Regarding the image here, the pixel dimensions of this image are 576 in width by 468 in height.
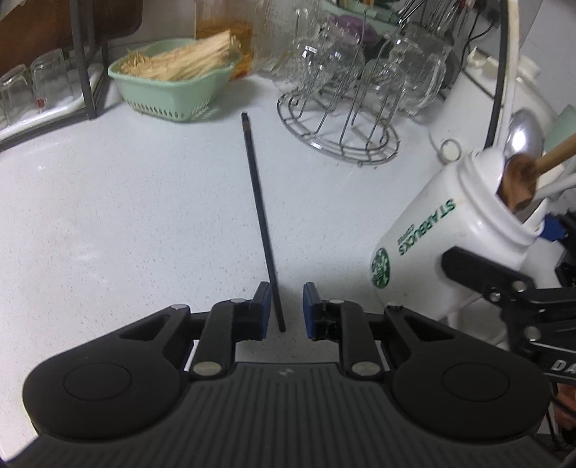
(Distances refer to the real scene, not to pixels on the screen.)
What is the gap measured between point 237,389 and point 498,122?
0.194 meters

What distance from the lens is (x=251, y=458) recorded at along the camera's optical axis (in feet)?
0.111

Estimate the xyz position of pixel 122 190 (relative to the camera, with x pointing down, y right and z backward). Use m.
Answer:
(-0.033, -0.149, -0.210)

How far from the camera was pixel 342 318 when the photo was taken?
3.54 inches

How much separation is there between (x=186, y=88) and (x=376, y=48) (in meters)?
0.235

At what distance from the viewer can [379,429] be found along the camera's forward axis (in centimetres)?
3.9

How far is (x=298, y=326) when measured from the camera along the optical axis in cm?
17.9

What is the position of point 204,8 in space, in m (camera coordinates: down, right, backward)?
(-0.295, -0.113, -0.263)

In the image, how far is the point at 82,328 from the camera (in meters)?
0.139

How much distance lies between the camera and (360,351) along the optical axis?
6.8 cm

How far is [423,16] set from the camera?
0.378 metres

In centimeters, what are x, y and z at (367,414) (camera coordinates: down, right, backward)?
(3.8, 1.6, -4.4)

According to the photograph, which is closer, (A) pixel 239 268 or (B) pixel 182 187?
(A) pixel 239 268

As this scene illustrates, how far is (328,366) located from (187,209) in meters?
0.186

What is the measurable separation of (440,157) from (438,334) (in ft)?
1.202

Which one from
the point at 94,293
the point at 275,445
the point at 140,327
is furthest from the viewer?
the point at 94,293

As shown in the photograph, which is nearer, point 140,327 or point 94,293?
point 140,327

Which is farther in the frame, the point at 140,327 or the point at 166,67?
the point at 166,67

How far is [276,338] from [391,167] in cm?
24.2

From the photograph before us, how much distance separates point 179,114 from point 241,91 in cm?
11.8

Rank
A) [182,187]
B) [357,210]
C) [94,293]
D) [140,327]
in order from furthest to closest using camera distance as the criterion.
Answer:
[357,210] → [182,187] → [94,293] → [140,327]

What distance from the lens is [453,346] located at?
2.44 inches

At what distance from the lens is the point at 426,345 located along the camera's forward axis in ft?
0.213
